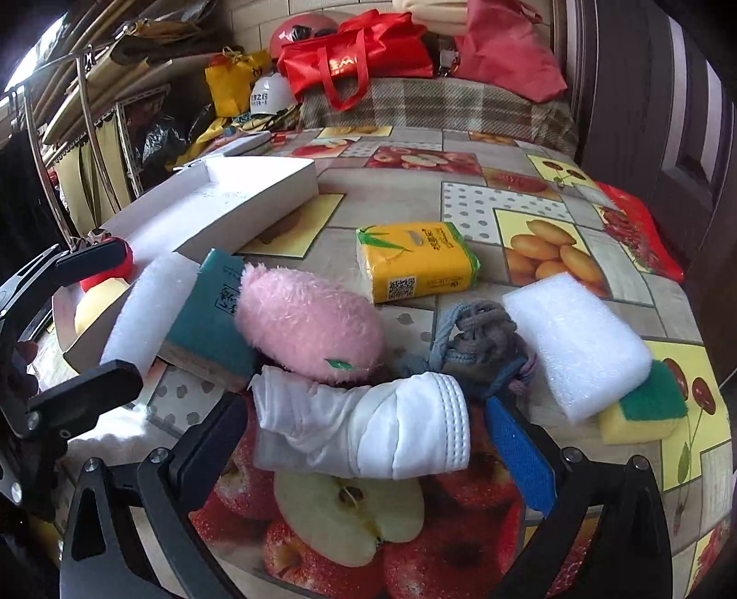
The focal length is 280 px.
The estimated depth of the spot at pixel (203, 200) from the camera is 32.7 centimetres.
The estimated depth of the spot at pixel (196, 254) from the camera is 19.3 centimetres.
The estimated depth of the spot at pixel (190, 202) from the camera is 33.3 centimetres.
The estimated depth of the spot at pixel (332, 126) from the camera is 66.1 centimetres.
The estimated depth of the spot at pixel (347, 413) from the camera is 9.9 centimetres.
